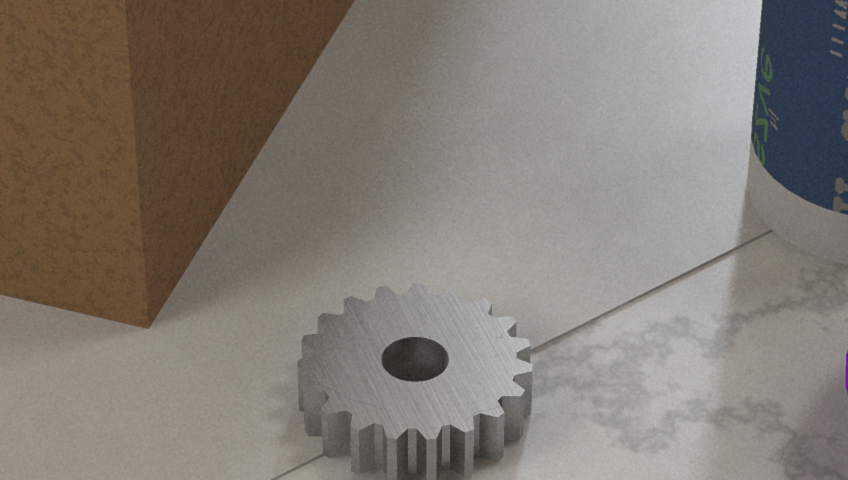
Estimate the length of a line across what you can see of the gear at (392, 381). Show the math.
Real span ≈ 5.2 cm
Opposite edges: (298, 381), (531, 381)
Apparent span = 531 − 298 = 233 px
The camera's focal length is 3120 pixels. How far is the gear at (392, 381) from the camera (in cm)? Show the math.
Distance from the camera = focal length × real span ÷ apparent span = 3120 × 5.2 ÷ 233 = 69.6 cm
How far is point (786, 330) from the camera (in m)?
0.722
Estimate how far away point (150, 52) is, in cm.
68.4
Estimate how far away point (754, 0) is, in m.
0.823
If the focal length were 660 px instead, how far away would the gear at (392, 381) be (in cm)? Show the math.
Distance from the camera = focal length × real span ÷ apparent span = 660 × 5.2 ÷ 233 = 14.7 cm
